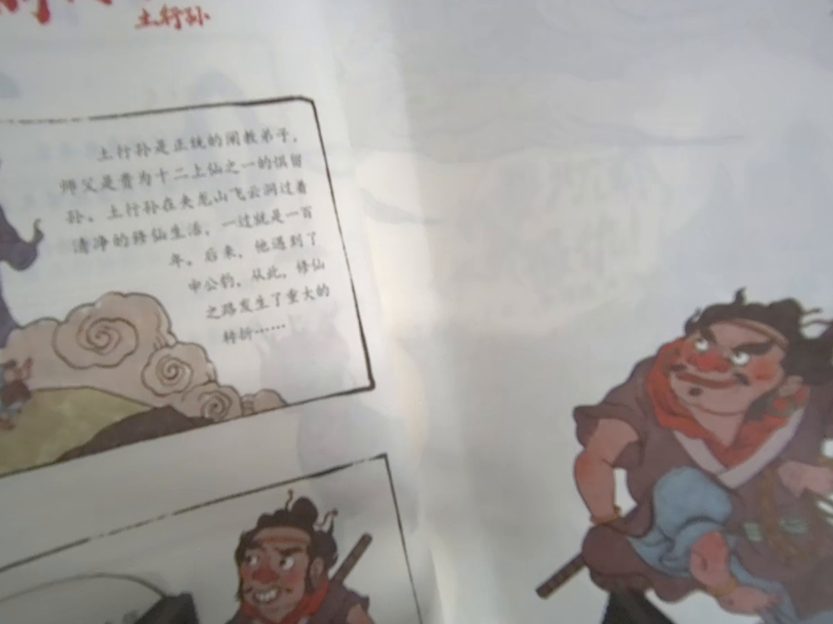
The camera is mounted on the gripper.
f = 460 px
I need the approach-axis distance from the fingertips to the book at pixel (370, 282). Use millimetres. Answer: About 55 mm.
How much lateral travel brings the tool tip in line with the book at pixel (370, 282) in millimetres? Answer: 10 mm left.
